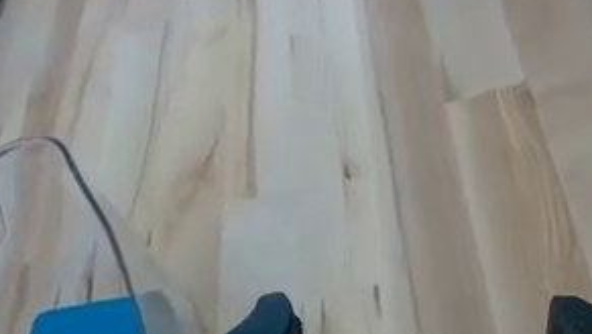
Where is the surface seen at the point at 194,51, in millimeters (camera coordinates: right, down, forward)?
(-68, -78, 468)

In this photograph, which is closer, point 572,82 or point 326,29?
point 572,82

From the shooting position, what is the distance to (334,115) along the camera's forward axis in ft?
1.249

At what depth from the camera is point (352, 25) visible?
421mm

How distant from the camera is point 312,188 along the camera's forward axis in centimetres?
35.5

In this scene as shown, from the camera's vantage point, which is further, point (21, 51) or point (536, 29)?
point (21, 51)

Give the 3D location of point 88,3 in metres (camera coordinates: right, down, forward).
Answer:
(-0.165, -0.131, 0.561)

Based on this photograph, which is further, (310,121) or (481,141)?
(310,121)

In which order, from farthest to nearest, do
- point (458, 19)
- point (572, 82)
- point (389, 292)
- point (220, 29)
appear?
1. point (220, 29)
2. point (458, 19)
3. point (572, 82)
4. point (389, 292)

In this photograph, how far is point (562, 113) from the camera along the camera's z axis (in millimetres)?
321

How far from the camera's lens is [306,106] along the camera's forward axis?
394 mm

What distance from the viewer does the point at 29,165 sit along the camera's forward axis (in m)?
0.462

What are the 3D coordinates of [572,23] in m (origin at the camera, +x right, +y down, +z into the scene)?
(0.152, -0.078, 0.352)

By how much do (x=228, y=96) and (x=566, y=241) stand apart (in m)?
0.230

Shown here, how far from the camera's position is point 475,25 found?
0.380 m

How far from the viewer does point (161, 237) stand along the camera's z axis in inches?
14.83

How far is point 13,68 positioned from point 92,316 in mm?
298

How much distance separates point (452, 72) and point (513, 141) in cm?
6.2

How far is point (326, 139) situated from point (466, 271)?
0.390ft

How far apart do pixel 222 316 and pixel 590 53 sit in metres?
0.233

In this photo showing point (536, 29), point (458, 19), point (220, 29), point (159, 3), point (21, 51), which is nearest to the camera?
point (536, 29)

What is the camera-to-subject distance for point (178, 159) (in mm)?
410
